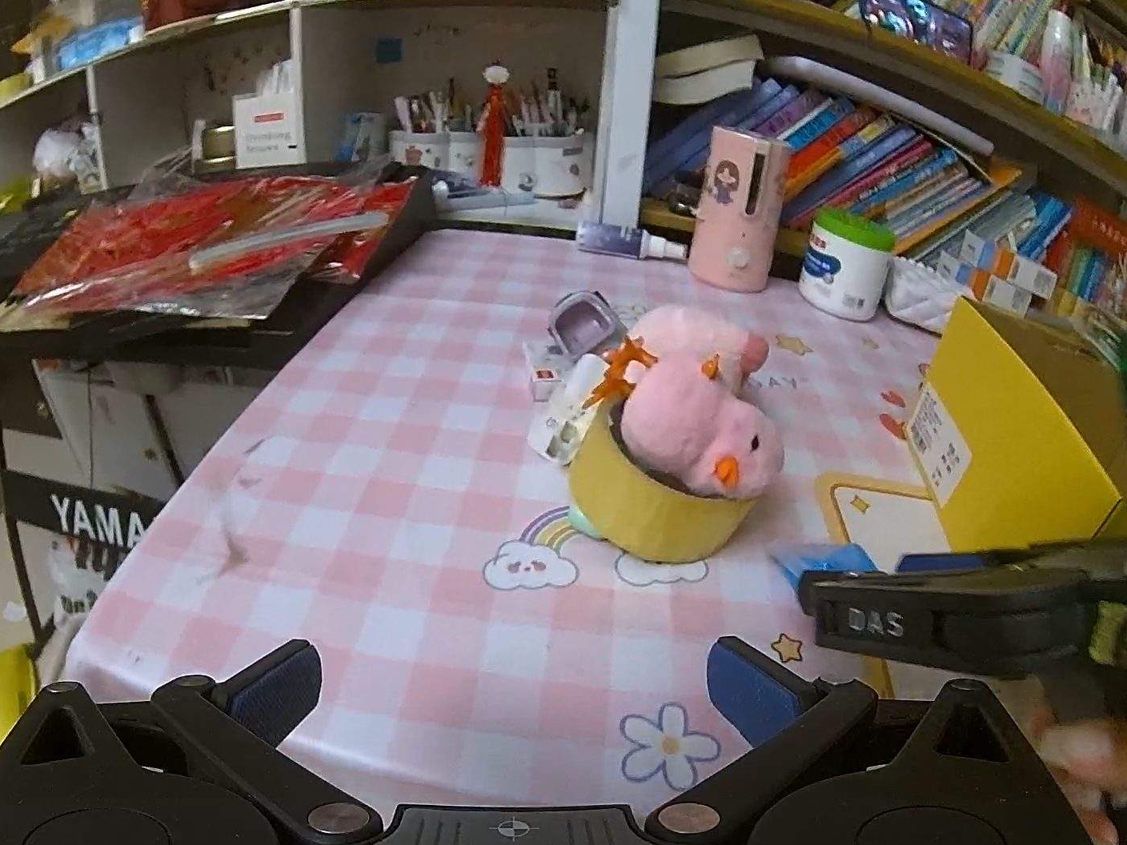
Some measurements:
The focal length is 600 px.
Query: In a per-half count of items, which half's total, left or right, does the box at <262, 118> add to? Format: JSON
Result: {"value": "left"}
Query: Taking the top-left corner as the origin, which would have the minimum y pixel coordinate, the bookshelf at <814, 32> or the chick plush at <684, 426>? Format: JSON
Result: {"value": "the bookshelf"}
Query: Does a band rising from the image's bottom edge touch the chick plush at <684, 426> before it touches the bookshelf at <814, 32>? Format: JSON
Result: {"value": "yes"}
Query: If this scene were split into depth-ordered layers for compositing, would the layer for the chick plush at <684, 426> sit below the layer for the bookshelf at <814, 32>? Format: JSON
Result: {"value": "no"}
